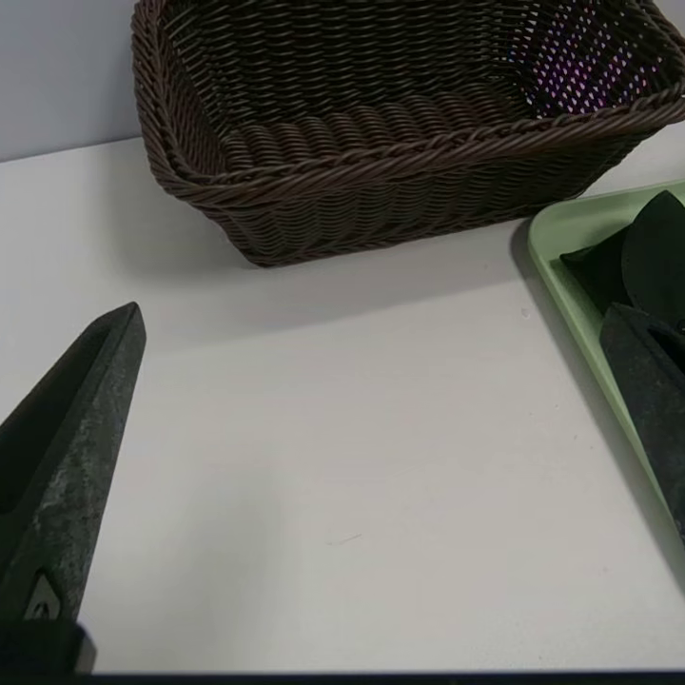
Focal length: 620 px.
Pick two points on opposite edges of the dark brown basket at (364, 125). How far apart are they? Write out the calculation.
Actual size ≈ 26.4 cm
Edge pixels: (144, 133), (652, 133)
Size in pixels = 652 - 144 = 508 px
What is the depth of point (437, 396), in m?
0.332
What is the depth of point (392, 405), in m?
0.330
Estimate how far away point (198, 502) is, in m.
0.307
